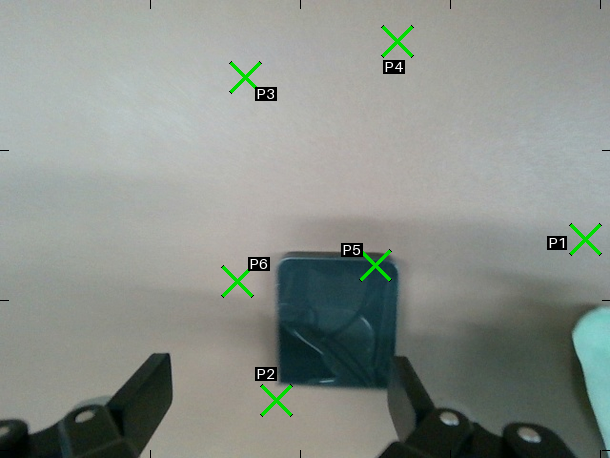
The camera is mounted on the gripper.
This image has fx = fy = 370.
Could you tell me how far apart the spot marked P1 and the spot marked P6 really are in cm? 21.1
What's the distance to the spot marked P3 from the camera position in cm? 21.6
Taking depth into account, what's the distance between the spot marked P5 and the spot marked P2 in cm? 11.3
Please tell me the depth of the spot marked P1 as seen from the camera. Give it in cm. 21.5
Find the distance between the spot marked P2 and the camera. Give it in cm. 24.4
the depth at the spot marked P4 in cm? 20.7
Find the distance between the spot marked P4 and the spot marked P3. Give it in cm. 9.0
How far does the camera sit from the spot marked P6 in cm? 23.5
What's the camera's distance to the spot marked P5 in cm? 21.7
